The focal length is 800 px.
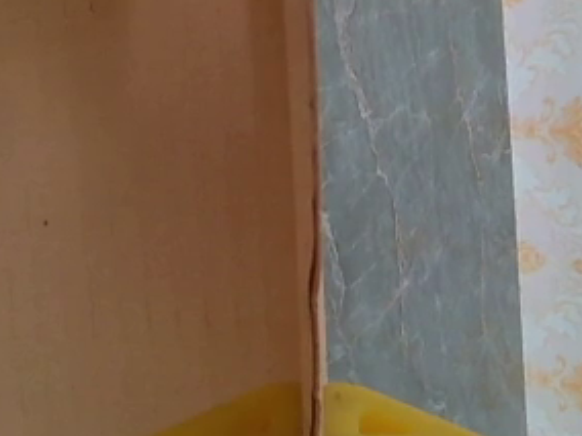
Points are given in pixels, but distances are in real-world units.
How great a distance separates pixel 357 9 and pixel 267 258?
173mm

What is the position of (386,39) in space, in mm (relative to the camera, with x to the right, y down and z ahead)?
(35, -65, 285)

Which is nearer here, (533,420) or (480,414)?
(480,414)

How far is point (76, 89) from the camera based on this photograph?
114 millimetres

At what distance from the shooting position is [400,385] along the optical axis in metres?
0.321

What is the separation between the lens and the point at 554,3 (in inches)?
14.58

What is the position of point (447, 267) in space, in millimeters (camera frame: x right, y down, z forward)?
(67, 20, 343)

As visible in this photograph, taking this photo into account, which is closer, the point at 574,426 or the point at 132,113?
the point at 132,113

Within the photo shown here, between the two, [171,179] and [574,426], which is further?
[574,426]

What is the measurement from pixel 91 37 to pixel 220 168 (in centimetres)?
2.6

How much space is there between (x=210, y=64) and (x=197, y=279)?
0.032 meters

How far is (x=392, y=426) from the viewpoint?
0.083 m

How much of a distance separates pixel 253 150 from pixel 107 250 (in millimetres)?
28

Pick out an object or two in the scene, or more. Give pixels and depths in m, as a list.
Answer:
- paper box (9,170): 0.120 m

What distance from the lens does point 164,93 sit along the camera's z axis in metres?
0.112

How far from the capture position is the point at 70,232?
0.121 metres

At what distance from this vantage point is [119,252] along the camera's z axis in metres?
0.121

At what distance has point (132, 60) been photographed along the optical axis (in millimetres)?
111
